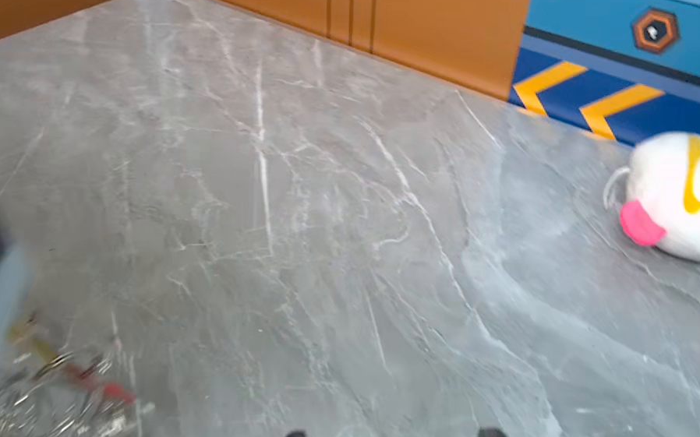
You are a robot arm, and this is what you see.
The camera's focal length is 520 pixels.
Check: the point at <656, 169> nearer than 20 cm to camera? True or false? False
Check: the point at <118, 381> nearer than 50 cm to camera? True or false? True
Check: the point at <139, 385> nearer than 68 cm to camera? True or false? True
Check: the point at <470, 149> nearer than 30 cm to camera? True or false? False
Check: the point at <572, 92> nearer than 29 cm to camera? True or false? False
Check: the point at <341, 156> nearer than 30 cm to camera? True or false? False
